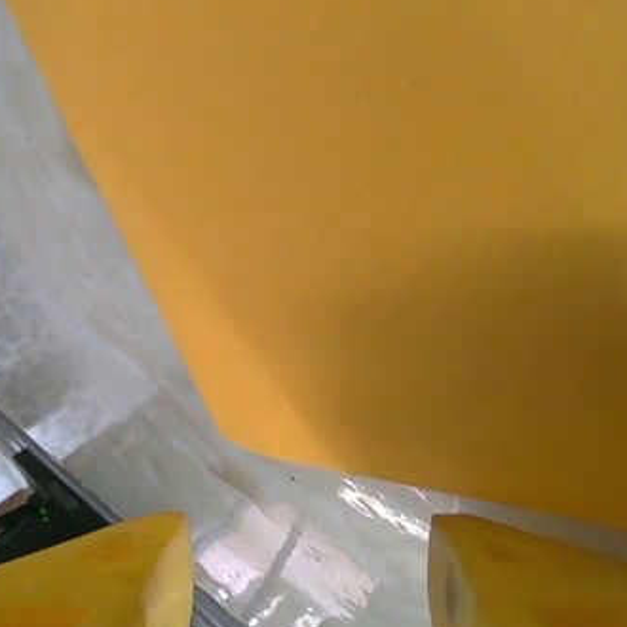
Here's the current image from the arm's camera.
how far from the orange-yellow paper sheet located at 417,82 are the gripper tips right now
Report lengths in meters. 0.060 m
